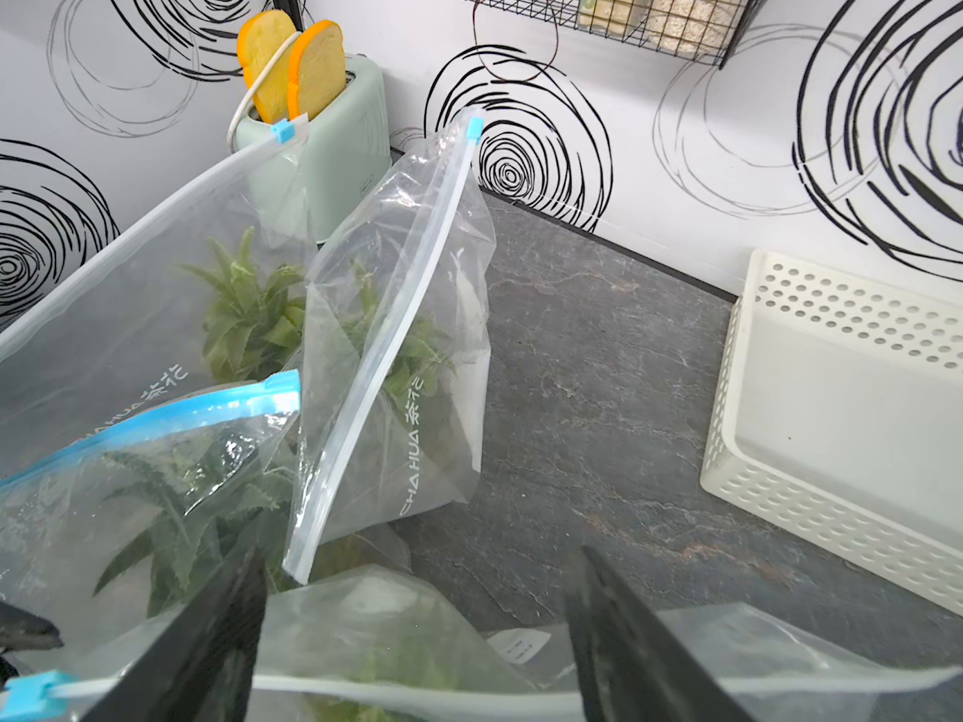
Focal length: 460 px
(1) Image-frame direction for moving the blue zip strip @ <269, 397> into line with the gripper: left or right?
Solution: Right
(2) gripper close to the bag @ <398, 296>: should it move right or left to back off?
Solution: Right
